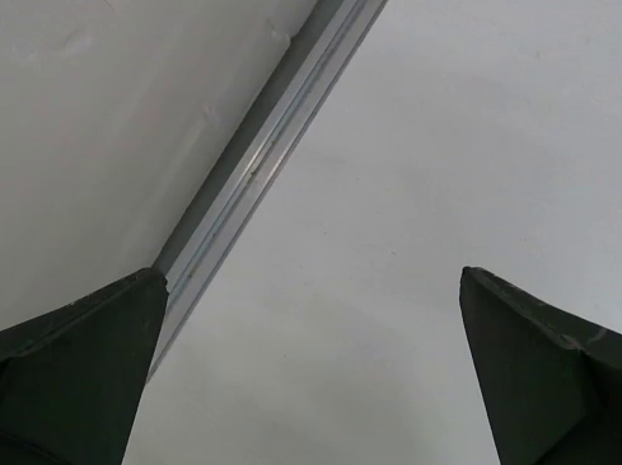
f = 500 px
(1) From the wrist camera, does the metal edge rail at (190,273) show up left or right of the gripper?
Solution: left
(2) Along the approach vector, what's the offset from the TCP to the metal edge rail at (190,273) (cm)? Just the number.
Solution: 11.0
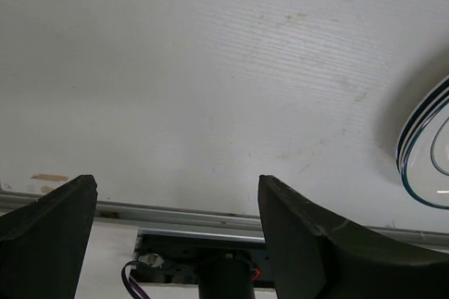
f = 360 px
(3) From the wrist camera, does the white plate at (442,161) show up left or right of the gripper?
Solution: right
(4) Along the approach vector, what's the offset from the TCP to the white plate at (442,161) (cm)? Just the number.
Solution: 10.3
